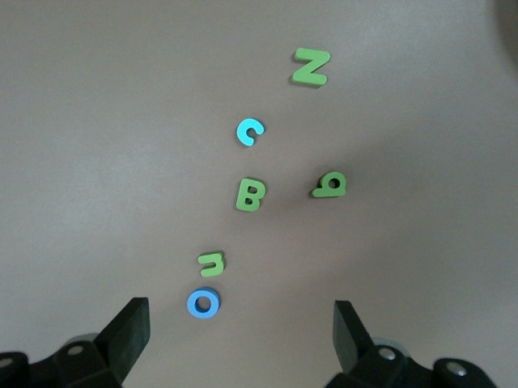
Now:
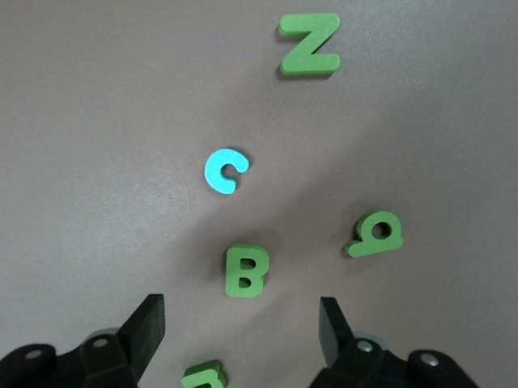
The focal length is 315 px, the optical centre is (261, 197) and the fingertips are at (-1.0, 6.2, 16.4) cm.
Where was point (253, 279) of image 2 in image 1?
[254, 200]
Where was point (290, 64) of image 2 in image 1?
[298, 76]
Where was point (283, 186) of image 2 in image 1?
[281, 147]
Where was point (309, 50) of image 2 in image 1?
[310, 70]
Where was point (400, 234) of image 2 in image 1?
[344, 187]
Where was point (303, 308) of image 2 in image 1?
[279, 223]
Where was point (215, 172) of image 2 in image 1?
[243, 131]
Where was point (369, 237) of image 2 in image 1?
[326, 186]
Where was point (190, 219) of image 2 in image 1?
[222, 158]
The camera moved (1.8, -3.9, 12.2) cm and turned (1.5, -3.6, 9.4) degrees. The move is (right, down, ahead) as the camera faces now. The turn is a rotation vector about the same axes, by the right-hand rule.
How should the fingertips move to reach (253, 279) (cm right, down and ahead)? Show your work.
Same point in image 1: (254, 200)
Lens distortion: small
Without the rotation = (254, 200) rotated by (-1.5, 3.6, -9.4) degrees = (275, 208)
Shift in y = 208 - 279 = -71 px
Pixels from centre = 208 - 197 = 11 px
Depth = (focal length × move down - pixels from centre × move ahead) / shift = (315 × (-3.9) - 11 × 12.2) / (-71) = (-1228.5 - 134.2) / (-71) = -1362.7 / (-71) = 19.2 cm
Right of the camera = (x - centre x) × depth / focal length = (253 - 261) × 19.2 / 315 = -0.5 cm
Down from the camera = (y - centre y) × depth / focal length = (279 - 197) × 19.2 / 315 = 5.0 cm
From the fingertips = (right, down, depth) - fingertips = (-0.5, 5.0, 19.2) - (-1.0, 6.2, 16.4) = (0.5, -1.2, 2.8) cm
Between the fingers? no
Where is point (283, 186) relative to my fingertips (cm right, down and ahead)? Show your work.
Same point in image 1: (281, 147)
Lens distortion: small
Without the rotation = (281, 147) rotated by (-1.5, 3.6, -9.4) degrees = (293, 151)
Shift in y = 151 - 186 = -35 px
Pixels from centre = 151 - 197 = -46 px
Depth = (focal length × move down - pixels from centre × move ahead) / shift = (315 × (-3.9) - (-46) × 12.2) / (-35) = (-1228.5 - (-561.2)) / (-35) = -667.3 / (-35) = 19.1 cm
Right of the camera = (x - centre x) × depth / focal length = (283 - 261) × 19.1 / 315 = 1.3 cm
Down from the camera = (y - centre y) × depth / focal length = (186 - 197) × 19.1 / 315 = -0.7 cm
From the fingertips = (right, down, depth) - fingertips = (1.3, -0.7, 19.1) - (-1.0, 6.2, 16.4) = (2.3, -6.9, 2.7) cm
Between the fingers? no
